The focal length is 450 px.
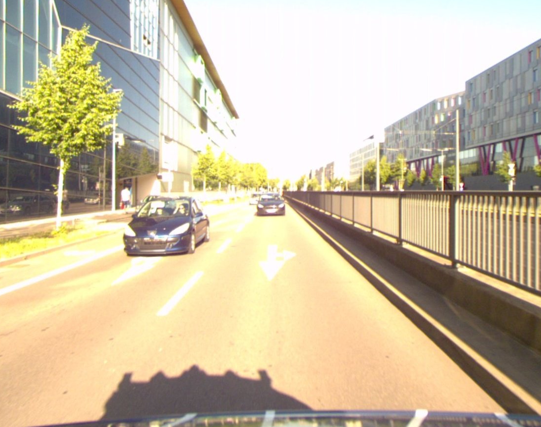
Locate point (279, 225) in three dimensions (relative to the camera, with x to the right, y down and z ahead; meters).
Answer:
(0.43, 0.51, 20.92)

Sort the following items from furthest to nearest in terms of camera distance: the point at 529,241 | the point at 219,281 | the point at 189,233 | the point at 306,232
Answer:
the point at 306,232 → the point at 189,233 → the point at 219,281 → the point at 529,241

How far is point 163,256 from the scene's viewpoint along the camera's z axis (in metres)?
10.9

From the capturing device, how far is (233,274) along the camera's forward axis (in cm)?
923

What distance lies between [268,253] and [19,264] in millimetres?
6237

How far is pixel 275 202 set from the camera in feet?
95.5

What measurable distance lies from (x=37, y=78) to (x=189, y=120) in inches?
1840

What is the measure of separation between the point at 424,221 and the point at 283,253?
5591mm

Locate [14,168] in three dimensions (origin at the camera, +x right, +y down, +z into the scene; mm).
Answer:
(-11575, -2054, 20127)

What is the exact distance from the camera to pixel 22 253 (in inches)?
475

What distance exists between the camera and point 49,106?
575 inches

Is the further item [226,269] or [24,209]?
[24,209]

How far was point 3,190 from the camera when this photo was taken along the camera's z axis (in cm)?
1927

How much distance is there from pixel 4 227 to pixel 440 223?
1873 cm

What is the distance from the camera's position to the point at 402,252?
8.20m

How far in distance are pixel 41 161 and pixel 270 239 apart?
44.8ft

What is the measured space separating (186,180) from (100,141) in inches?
1679

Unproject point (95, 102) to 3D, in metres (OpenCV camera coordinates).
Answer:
(-6.07, -3.84, 15.27)

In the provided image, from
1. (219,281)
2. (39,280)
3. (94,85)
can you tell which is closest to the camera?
(219,281)

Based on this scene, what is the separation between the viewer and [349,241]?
12878mm

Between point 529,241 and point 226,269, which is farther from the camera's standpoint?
point 226,269

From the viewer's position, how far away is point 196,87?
6369 centimetres

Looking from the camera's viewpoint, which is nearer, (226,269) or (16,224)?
(226,269)
